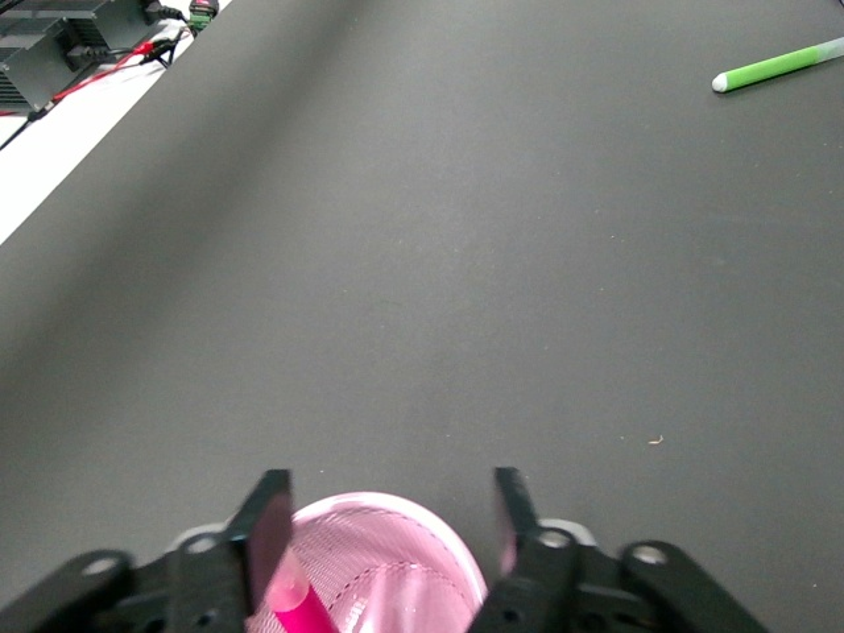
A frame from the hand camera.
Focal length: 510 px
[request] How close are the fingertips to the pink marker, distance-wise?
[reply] 6 centimetres
